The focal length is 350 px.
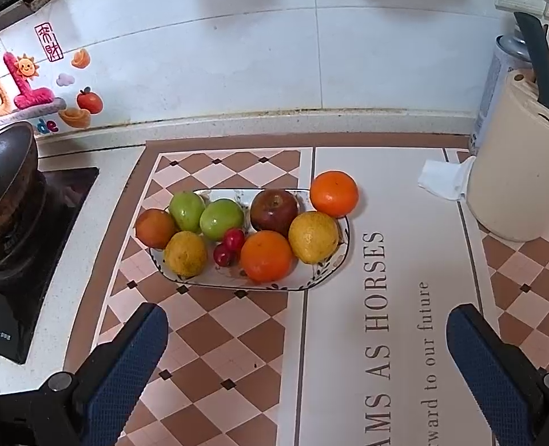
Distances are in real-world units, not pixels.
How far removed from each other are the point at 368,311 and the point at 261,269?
139 millimetres

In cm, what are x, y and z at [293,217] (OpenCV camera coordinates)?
(2.4, -0.7, 45.2)

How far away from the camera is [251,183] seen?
1.839 feet

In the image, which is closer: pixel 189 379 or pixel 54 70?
pixel 189 379

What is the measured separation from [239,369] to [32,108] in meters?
0.681

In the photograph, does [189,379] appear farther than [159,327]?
Yes

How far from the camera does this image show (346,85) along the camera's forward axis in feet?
1.740

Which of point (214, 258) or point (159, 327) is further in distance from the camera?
point (214, 258)

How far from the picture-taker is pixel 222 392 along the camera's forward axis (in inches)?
14.88

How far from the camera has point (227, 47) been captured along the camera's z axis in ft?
1.617

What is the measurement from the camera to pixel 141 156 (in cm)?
64.2

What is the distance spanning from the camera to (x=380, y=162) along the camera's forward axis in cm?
54.9

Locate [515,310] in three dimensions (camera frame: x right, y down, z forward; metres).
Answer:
(0.308, 0.119, 0.369)

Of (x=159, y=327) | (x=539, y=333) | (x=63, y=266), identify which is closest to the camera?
(x=159, y=327)

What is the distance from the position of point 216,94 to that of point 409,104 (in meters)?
0.329

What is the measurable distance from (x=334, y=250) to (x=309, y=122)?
10.04 inches

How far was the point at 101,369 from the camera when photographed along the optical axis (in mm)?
80

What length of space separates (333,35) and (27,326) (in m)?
0.660

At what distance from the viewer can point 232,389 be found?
0.379 m

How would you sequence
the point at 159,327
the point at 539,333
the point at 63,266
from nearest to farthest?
the point at 159,327 < the point at 539,333 < the point at 63,266

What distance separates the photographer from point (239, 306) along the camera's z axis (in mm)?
442

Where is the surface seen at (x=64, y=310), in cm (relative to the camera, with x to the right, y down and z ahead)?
(-32.8, 13.7, 46.8)

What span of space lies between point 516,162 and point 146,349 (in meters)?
0.423
